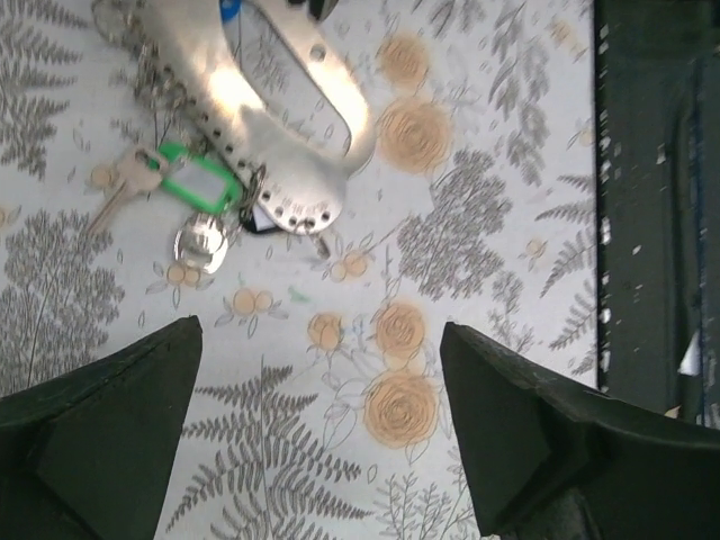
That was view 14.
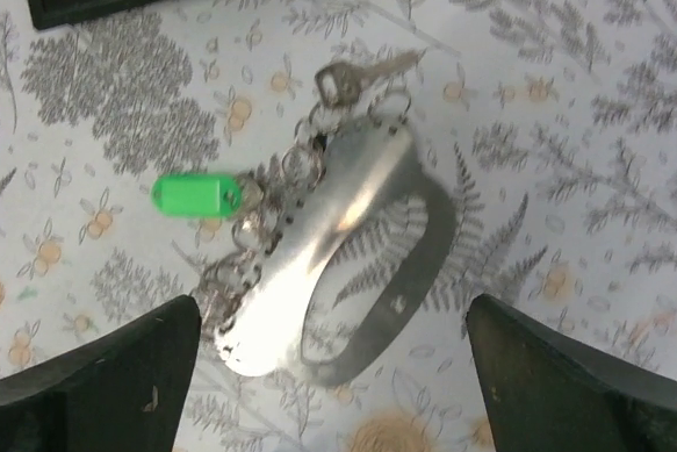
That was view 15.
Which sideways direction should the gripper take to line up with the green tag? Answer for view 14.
Left.
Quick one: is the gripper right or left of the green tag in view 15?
Right.
